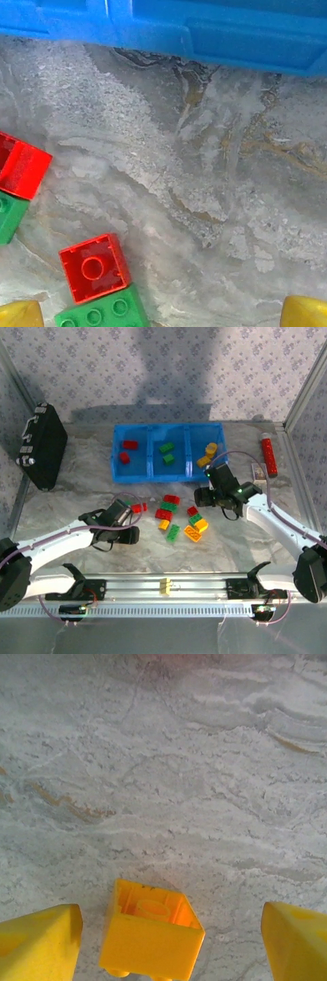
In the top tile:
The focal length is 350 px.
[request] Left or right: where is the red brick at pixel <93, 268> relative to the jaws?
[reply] From what I can see, left.
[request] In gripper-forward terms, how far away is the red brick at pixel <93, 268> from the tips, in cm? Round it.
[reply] Estimated 9 cm.
